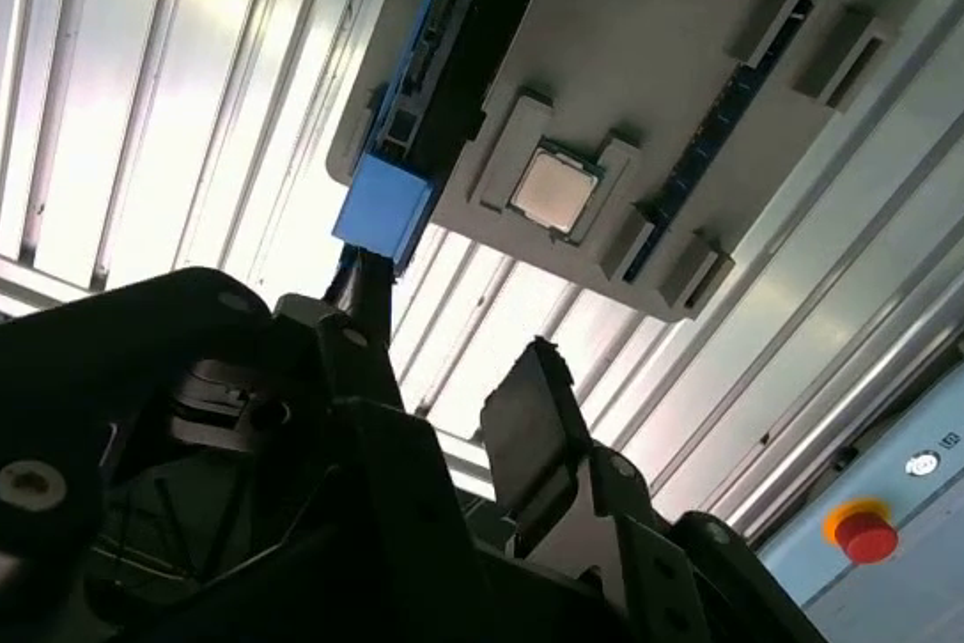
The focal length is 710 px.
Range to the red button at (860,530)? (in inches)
15.4

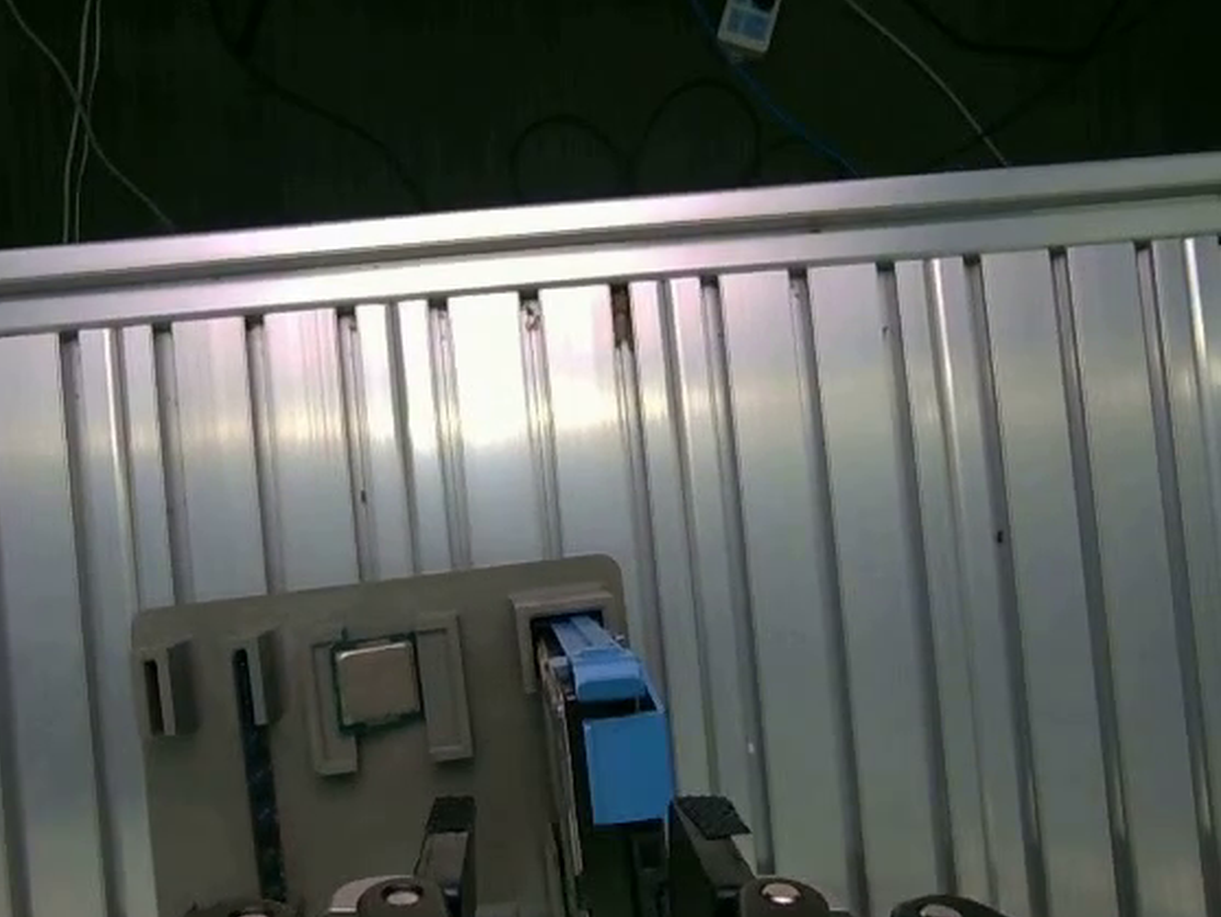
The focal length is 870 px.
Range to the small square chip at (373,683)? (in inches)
14.0

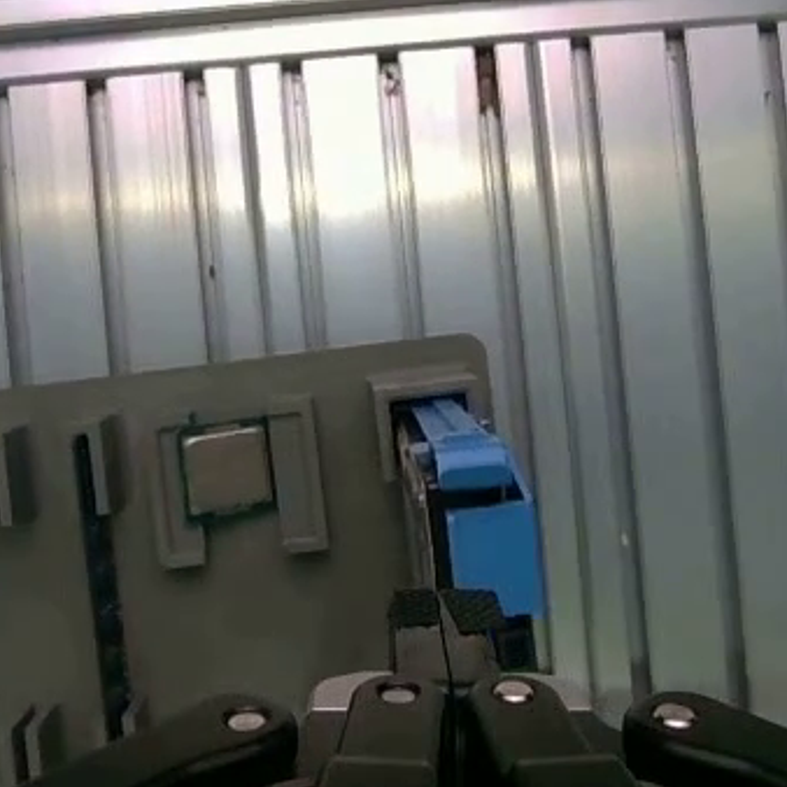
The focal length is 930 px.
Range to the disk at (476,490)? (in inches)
8.5

